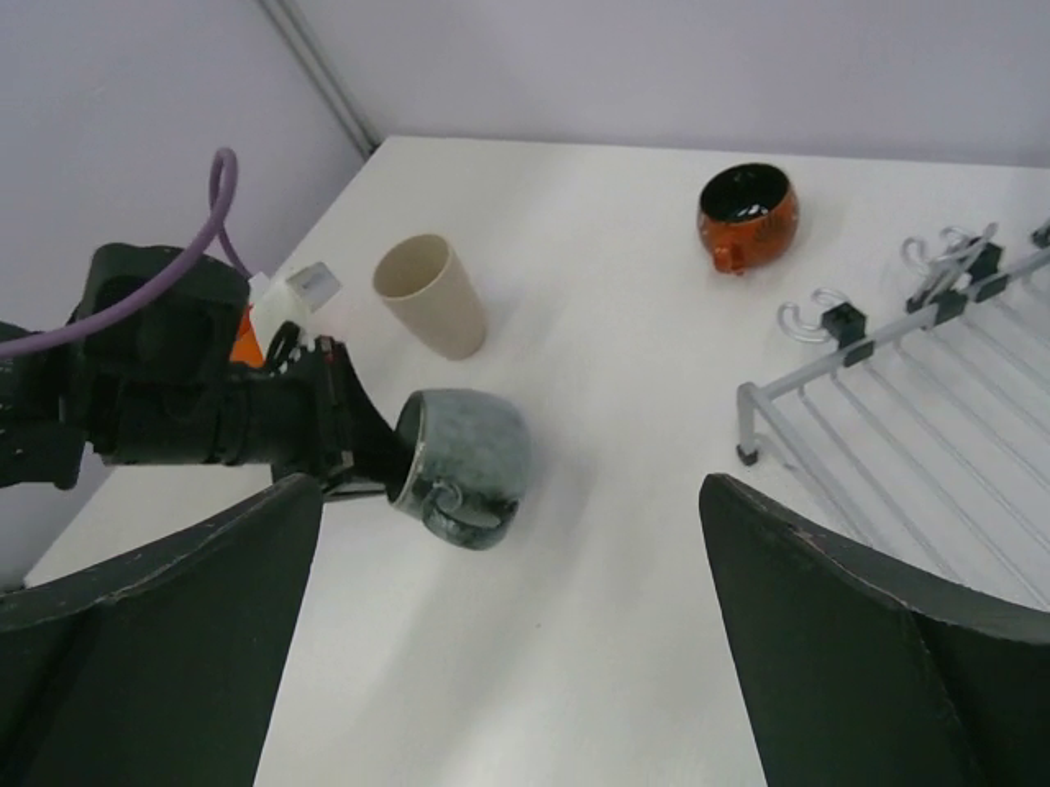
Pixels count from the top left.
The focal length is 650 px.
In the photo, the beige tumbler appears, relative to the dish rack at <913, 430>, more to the left.
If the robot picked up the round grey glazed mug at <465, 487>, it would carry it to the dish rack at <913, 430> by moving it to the right in the frame.
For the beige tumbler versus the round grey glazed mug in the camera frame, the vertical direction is up.
